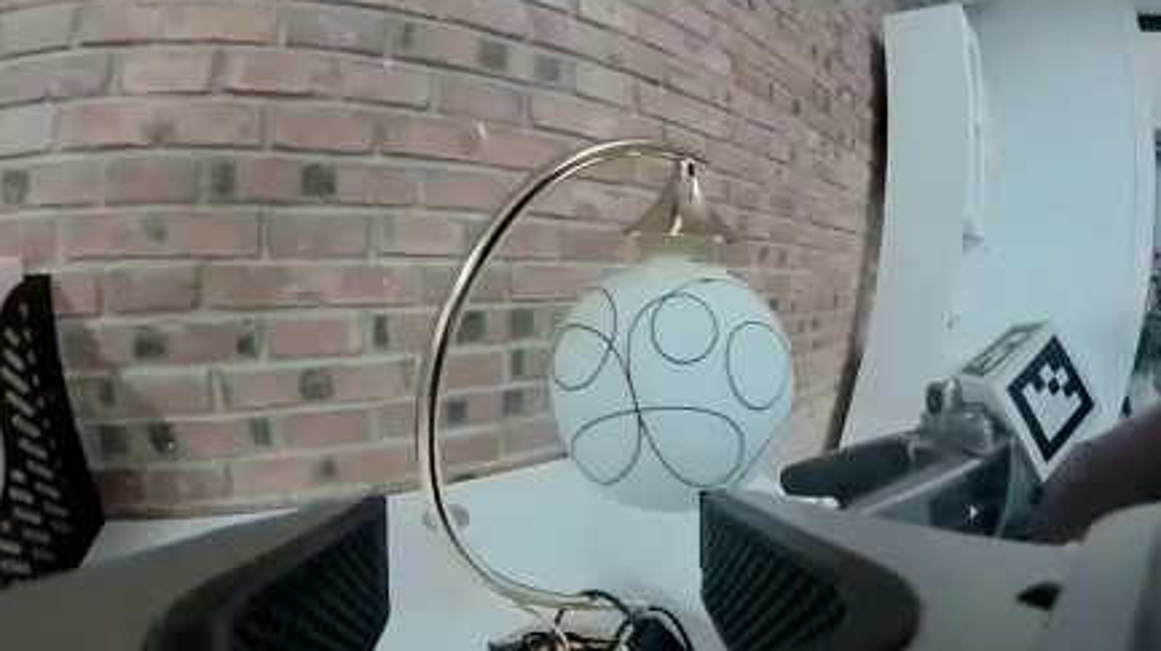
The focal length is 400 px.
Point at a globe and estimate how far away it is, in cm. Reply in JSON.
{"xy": [671, 381], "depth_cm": 15.7}
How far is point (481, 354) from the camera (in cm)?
53.6
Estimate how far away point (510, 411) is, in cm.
57.4
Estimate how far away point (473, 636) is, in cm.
30.8
